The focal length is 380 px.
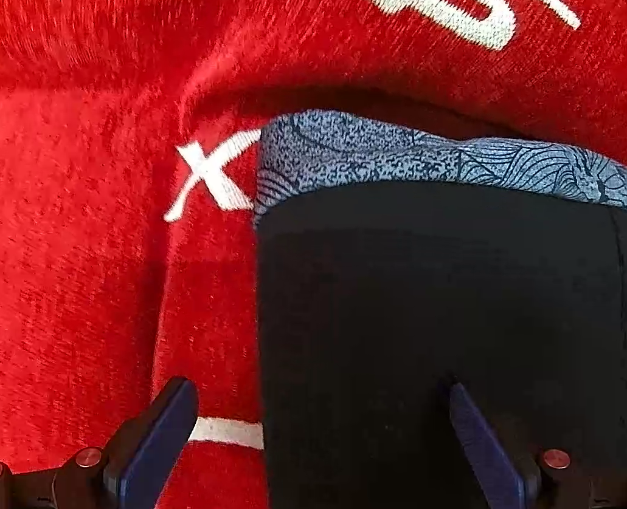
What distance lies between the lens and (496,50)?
140mm

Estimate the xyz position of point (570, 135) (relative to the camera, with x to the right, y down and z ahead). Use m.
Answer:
(0.160, -0.078, 0.187)

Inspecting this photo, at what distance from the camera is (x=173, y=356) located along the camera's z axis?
164 millimetres

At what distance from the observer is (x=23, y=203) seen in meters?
0.155

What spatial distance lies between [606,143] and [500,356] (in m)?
0.179

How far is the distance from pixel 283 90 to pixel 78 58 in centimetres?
11.8

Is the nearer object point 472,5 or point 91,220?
point 472,5

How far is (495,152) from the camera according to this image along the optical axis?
15.2cm

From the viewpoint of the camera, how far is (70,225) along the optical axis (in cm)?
16.4

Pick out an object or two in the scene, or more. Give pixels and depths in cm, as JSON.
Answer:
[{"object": "pants", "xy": [472, 351], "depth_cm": 12.8}, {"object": "red blanket", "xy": [16, 230], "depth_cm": 15.1}, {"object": "blue patterned waistband", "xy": [441, 157], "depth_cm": 15.0}]

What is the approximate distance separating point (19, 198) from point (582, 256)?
29.0cm

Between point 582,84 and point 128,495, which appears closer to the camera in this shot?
point 128,495

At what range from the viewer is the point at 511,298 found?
0.137 m

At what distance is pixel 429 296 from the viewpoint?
133 mm

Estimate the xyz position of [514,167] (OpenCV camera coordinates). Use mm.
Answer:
(92, -41, 152)

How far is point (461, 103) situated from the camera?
178 millimetres

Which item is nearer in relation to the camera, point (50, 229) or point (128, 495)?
point (128, 495)

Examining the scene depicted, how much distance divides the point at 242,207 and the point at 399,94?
0.101 metres
